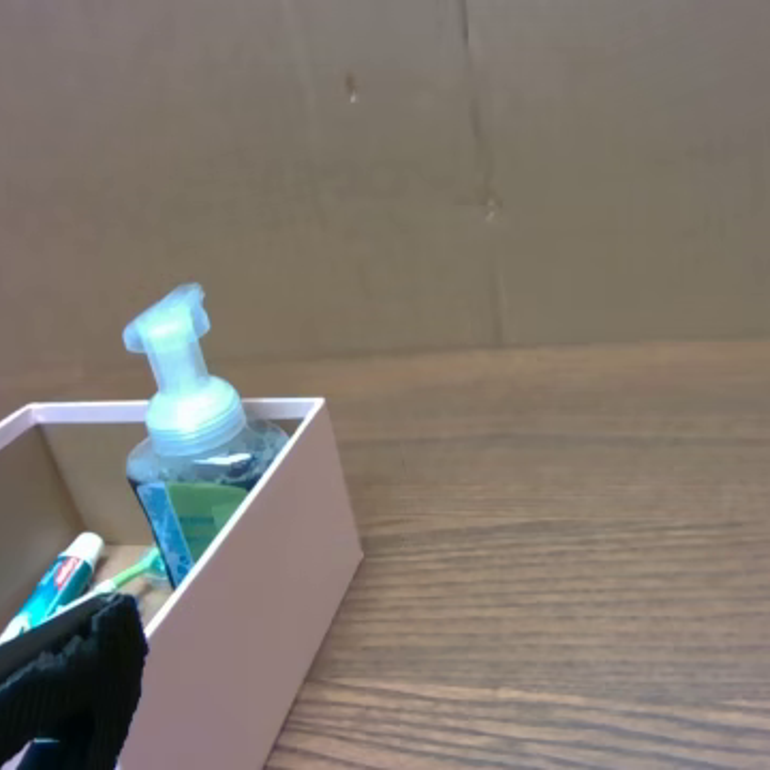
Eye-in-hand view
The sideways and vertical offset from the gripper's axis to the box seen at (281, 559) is 0.081 m left and 0.128 m down.
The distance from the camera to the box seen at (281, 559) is 0.307 m.
